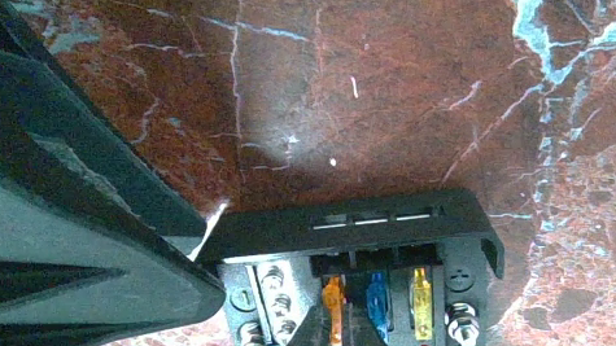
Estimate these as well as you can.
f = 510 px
| the blue fuse at pixel x=378, y=292 left-right relation to gripper | Right. |
| gripper tip distance to the fuse box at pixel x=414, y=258 | 3.1 cm. |
| the yellow fuse at pixel x=420, y=288 distance from fingertips | 2.9 cm. |
